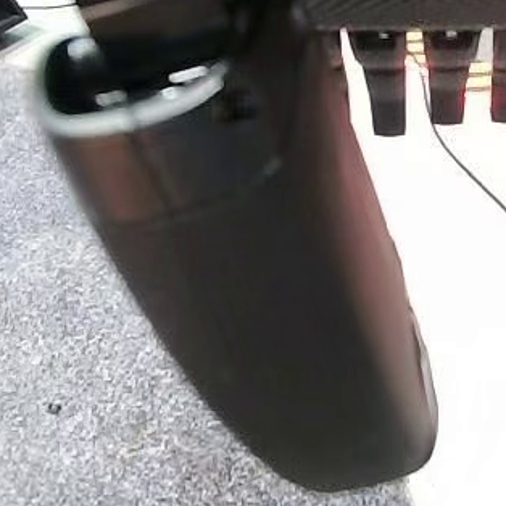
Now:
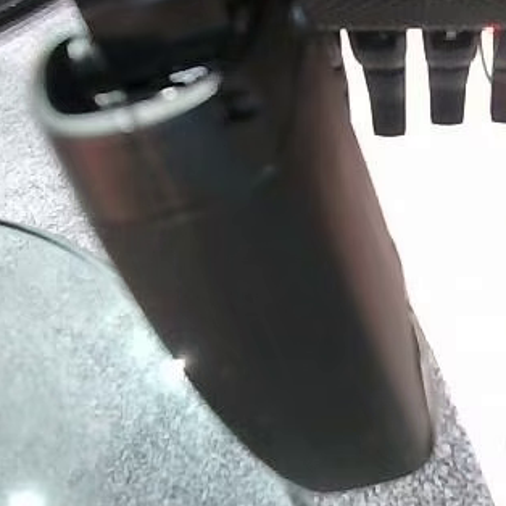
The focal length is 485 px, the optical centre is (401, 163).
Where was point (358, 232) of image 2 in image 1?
on the gripper
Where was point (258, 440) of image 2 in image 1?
on the gripper
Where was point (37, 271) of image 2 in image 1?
out of view
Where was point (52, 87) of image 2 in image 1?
on the gripper
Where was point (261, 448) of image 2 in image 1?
on the gripper
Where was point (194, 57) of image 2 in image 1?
on the gripper
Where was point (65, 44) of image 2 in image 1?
on the gripper
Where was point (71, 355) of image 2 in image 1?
out of view
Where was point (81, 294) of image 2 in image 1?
[0, 405]
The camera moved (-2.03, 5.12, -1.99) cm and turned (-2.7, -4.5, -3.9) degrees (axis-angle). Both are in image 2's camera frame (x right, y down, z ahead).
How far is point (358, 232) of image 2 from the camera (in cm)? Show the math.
In image 1: it moves with the camera, so can't triangulate
Estimated depth ≈ 7.2 cm
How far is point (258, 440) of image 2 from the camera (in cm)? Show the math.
In image 1: it moves with the camera, so can't triangulate
Estimated depth ≈ 7.6 cm
